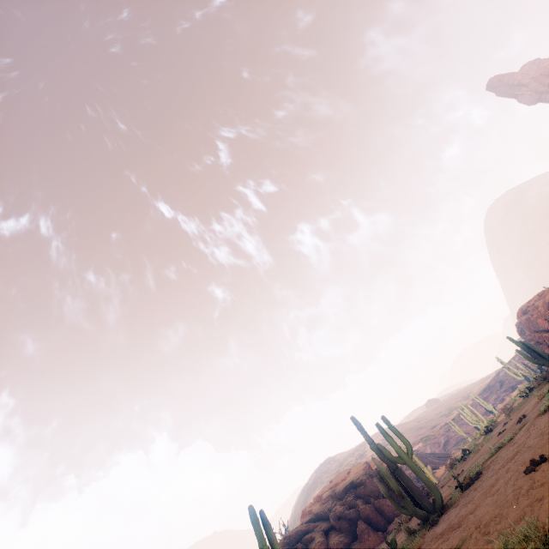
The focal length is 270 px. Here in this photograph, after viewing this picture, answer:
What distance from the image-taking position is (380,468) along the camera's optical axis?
31.8 ft

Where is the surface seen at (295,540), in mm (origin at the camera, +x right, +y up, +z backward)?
(1465, -18572, -19141)

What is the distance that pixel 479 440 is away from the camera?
2448 centimetres

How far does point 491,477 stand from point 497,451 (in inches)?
163

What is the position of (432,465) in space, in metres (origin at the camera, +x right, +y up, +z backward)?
(17.90, -21.59, -31.05)

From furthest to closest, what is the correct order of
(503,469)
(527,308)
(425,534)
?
(527,308)
(425,534)
(503,469)

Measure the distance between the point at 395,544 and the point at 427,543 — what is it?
2.98 ft

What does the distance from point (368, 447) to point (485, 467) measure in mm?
76308

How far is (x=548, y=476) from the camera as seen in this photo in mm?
4012

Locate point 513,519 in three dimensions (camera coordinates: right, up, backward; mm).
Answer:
(3228, -3309, -3709)

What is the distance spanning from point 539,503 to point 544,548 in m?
1.70

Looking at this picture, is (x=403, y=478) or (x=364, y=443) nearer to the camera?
(x=403, y=478)

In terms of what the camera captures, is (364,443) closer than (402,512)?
No

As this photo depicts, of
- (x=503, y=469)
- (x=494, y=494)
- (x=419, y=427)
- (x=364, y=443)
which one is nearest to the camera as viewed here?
(x=494, y=494)

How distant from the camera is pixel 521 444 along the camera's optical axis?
7.50 meters

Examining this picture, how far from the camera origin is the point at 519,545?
2.65m

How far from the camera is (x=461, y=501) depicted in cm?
788

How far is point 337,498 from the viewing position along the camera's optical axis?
20172 millimetres

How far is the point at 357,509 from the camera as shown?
18.0 m

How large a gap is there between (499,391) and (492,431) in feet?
171

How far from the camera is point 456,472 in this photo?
15633 millimetres

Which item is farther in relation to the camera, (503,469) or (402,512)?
(402,512)

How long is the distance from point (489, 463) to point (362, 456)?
73547 mm
